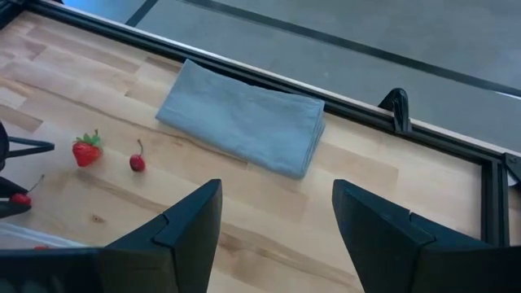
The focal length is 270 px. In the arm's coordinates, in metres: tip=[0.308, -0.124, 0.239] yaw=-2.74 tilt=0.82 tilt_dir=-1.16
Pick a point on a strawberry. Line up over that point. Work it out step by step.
Strawberry: pixel (86, 150)
Spot straight below the gripper: (269, 247)
Gap right in the image ≈ -0.248 m
Gap up in the image ≈ 0.119 m
Image right, in the arm's axes = (cos(yaw), sin(yaw)) = (cos(-2.74), sin(-2.74)) = (-0.920, -0.391)
Image up, in the arm's axes = (-sin(yaw), cos(yaw)) = (0.391, -0.920)
Move = gap right · image right + gap up · image up = -0.248 · (-0.920, -0.391) + 0.119 · (0.391, -0.920) = (0.275, -0.013) m
New position = tip + move = (0.308, -0.124) + (0.275, -0.013) = (0.583, -0.137) m
Length of the move = √(0.275² + (-0.013)²) = 0.275 m
Already lined up (within 0.02 m)? 0.275 ≥ 0.02, so no
